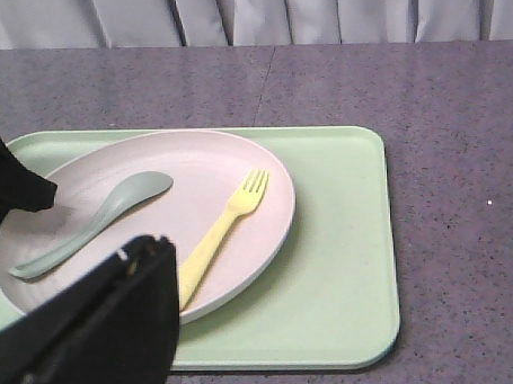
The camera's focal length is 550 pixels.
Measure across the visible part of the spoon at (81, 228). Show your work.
Actual size ≈ 13.7 cm
Endpoints: (15, 275), (161, 173)
Apparent size = √((161 - 15)² + (275 - 173)²) = 178 px
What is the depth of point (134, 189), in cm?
48.0
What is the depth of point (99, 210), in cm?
46.5
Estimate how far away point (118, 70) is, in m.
0.721
